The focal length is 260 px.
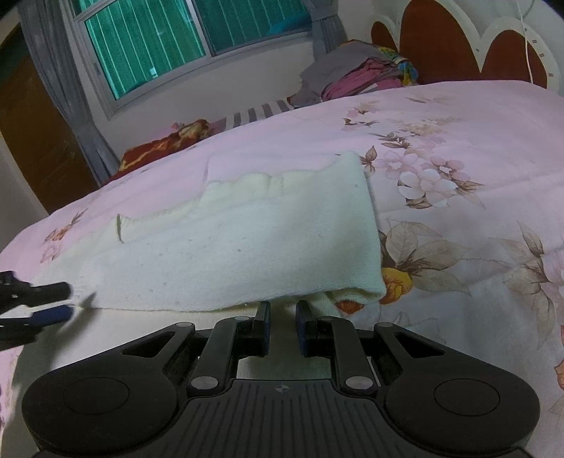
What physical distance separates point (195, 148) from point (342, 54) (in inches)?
47.56

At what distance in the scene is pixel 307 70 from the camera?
4.324ft

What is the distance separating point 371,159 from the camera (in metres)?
0.255

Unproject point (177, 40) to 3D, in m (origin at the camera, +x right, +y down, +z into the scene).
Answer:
(-0.714, -1.382, 1.271)

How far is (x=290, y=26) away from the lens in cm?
131.6

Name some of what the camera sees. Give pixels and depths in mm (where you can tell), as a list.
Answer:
- cream knitted garment [247, 247]: 202 mm
- pink floral bedspread [458, 141]: 239 mm
- window [176, 42]
- red patterned cloth [166, 141]: 1230 mm

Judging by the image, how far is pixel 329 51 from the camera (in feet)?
4.419

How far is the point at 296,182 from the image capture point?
9.69 inches

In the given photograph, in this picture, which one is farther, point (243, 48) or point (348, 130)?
point (243, 48)

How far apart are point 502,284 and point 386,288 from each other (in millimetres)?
80

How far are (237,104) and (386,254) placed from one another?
176.0cm

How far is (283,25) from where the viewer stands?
1.313 meters

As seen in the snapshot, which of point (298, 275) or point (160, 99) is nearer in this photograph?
point (298, 275)

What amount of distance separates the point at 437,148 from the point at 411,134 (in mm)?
44

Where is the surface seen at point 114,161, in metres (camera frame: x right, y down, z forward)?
(-1.269, -0.624, 1.611)

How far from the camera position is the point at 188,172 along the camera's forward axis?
347 millimetres

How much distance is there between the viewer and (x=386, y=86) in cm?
96.3

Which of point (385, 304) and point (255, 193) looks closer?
point (385, 304)
